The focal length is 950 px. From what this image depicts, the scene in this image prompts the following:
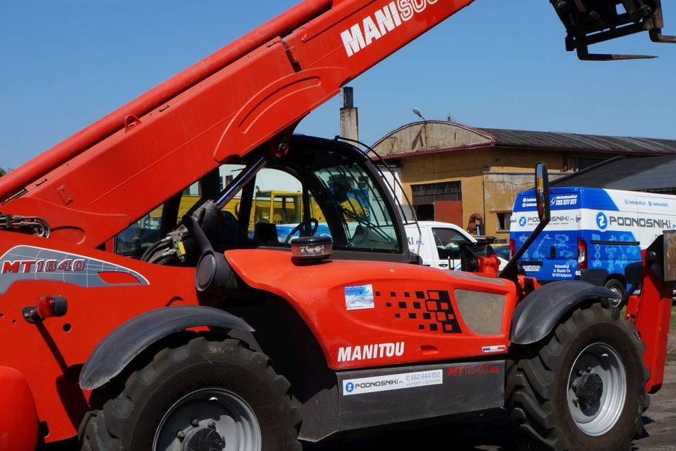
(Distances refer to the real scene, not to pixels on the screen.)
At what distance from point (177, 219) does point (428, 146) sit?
34.9 meters

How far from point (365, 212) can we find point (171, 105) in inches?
62.8

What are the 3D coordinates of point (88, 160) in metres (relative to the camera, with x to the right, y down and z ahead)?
(-1.50, -0.39, 5.86)

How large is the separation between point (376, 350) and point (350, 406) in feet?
1.24

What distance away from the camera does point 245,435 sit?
562cm

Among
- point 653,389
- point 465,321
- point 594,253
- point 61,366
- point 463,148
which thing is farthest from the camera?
point 463,148

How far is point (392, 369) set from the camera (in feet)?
20.0

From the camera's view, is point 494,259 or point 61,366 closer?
point 61,366

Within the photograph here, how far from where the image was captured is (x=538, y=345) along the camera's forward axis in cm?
686

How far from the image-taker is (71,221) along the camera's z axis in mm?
5775

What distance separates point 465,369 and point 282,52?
2476 mm

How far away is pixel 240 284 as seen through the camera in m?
5.88

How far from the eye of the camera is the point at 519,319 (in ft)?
22.5

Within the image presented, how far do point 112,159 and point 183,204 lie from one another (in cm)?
62

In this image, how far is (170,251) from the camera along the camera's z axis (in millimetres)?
6119

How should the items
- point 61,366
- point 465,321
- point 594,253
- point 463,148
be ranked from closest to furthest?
point 61,366
point 465,321
point 594,253
point 463,148

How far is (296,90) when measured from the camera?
646 centimetres

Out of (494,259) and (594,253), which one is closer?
(494,259)

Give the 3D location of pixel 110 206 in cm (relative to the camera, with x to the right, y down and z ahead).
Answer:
(-138, -12, 590)

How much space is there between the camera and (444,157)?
131 feet

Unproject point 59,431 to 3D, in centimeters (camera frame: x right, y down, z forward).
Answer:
(-160, 118, 559)

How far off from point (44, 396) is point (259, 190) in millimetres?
2073

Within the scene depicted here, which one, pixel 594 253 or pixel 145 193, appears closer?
pixel 145 193
